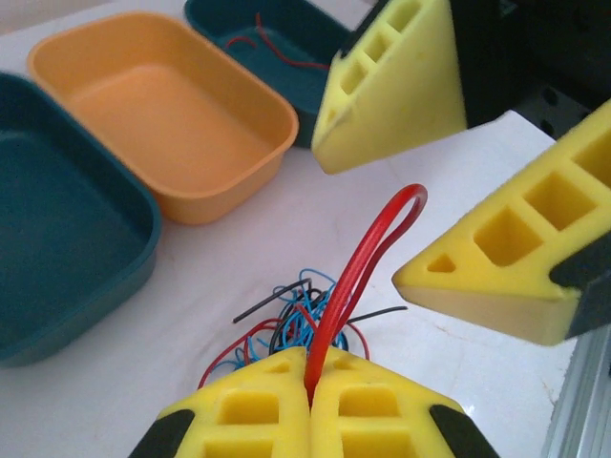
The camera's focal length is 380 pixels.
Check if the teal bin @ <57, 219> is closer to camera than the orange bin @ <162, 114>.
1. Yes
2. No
1. Yes

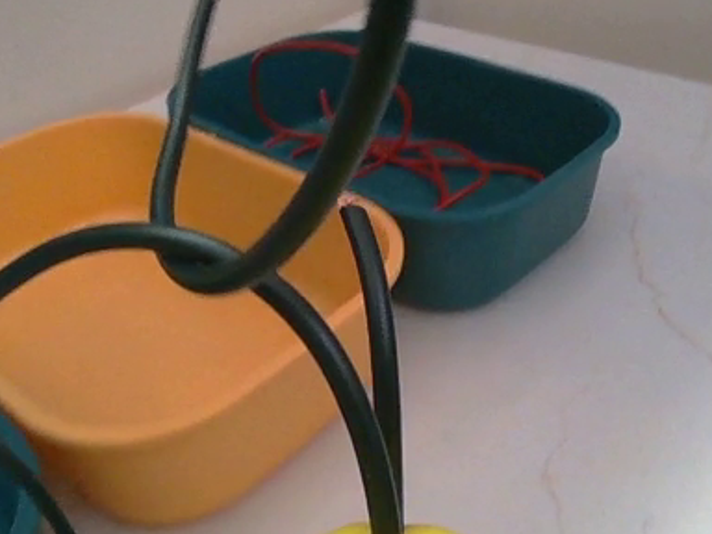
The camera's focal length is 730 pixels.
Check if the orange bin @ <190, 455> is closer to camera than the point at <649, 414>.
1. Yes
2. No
1. Yes

